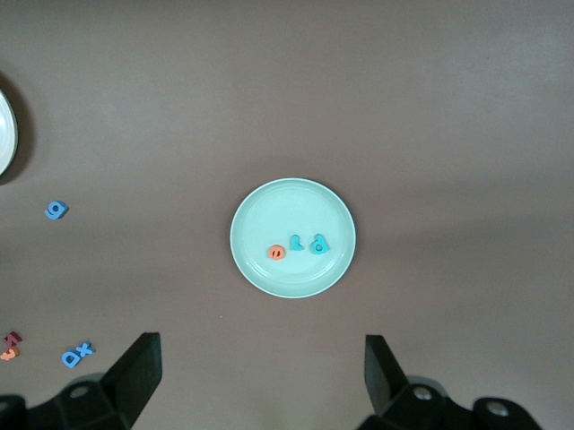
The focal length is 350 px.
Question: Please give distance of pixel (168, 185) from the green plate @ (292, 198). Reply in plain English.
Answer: Pixel (168, 185) and the green plate @ (292, 198) are 20.3 centimetres apart.

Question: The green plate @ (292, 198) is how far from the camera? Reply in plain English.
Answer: The green plate @ (292, 198) sits 55.4 centimetres from the camera.

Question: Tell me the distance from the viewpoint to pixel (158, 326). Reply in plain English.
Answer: The distance from the camera to pixel (158, 326) is 62.4 centimetres.

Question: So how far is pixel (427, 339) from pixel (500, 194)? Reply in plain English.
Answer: The distance separating pixel (427, 339) and pixel (500, 194) is roughly 27.6 centimetres.

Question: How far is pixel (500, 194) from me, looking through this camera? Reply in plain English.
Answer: The camera sees pixel (500, 194) at a depth of 54.6 centimetres.

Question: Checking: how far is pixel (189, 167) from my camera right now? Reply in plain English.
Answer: Pixel (189, 167) sits 55.4 centimetres from the camera.

